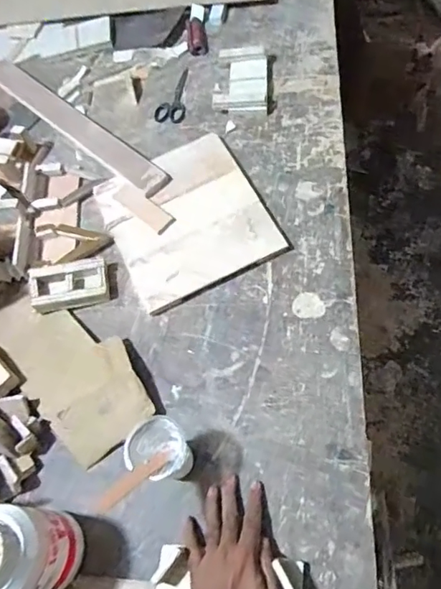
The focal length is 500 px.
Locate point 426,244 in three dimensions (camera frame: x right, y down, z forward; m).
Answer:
(0.731, -0.178, 1.718)

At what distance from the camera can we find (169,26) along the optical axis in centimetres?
105.8

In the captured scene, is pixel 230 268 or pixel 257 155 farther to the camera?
pixel 257 155

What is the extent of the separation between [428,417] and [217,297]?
987 millimetres

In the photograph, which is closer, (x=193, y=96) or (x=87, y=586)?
(x=87, y=586)

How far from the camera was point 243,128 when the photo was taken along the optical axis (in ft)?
3.018

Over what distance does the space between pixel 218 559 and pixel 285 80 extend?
32.44 inches

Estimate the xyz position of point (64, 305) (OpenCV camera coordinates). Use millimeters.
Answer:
(-241, 16, 793)

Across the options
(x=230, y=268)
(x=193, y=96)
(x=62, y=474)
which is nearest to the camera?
(x=62, y=474)

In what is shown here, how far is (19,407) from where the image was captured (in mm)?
705

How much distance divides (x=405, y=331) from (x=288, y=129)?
2.995ft

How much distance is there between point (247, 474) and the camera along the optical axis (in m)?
0.648

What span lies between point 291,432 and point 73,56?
0.914 meters

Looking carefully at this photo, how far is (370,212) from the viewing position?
178.7 cm

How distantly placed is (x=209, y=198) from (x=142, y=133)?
234 millimetres

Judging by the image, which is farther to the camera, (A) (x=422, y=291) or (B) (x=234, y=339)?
(A) (x=422, y=291)

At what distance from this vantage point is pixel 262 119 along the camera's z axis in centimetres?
92.1

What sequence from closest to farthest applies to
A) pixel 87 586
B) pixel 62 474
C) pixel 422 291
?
pixel 87 586
pixel 62 474
pixel 422 291

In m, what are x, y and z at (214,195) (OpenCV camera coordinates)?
(-0.009, -0.167, 0.835)

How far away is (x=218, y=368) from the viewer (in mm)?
721

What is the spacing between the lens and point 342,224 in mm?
790

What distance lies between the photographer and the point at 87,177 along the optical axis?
0.903 m

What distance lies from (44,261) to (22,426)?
267 millimetres
